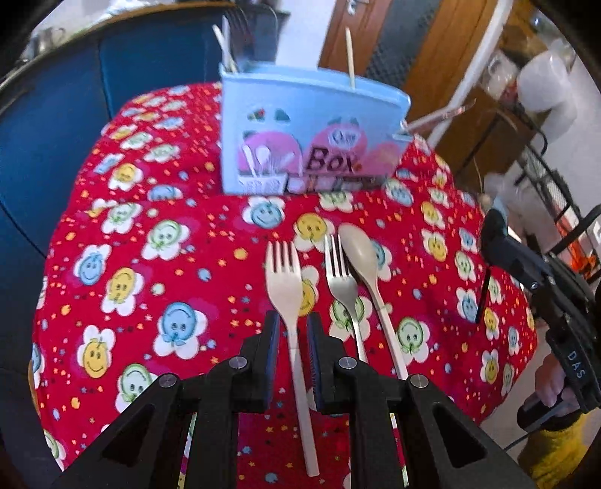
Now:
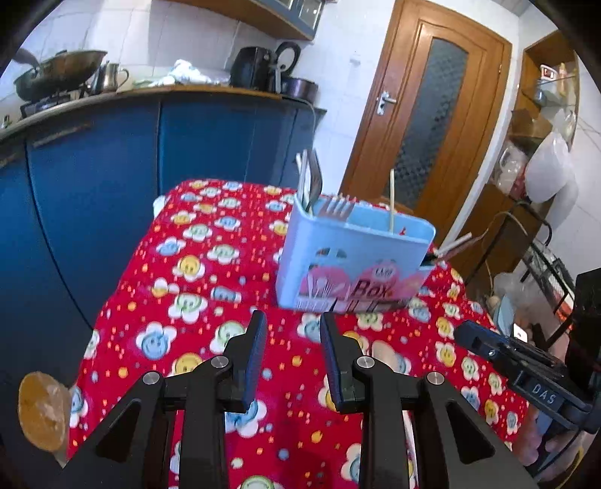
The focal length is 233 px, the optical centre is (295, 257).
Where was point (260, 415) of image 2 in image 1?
[200, 329]
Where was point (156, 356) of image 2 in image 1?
[92, 280]
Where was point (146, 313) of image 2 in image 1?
[83, 238]
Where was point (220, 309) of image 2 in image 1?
[154, 210]
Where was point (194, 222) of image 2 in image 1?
[133, 133]
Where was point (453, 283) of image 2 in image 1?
[439, 170]
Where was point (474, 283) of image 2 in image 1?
[461, 179]
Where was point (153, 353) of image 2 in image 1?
[89, 278]
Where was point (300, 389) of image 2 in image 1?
[246, 290]
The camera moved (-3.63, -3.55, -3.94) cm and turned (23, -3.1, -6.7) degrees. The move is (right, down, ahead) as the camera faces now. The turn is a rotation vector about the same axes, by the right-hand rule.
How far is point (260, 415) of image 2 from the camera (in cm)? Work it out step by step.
Same point in image 1: (200, 329)
Lens distortion: too large to triangulate
Depth by eye ~ 15.4 cm
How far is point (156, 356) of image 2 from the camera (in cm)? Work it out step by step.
Same point in image 1: (92, 280)
Lens distortion: too large to triangulate
Depth by eye ~ 16.7 cm
